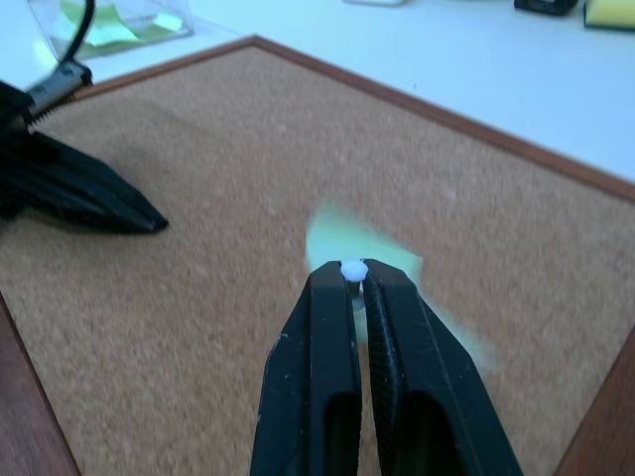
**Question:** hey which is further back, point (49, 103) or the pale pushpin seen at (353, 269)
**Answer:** Point (49, 103).

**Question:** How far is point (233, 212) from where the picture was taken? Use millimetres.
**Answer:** ~201 mm.

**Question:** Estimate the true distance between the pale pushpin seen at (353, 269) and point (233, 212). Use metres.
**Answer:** ~0.118 m.

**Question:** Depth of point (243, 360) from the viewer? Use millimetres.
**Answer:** ~143 mm.

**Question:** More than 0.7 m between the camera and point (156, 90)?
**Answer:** No.

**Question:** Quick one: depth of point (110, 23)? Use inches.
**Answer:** ~15.6 in.

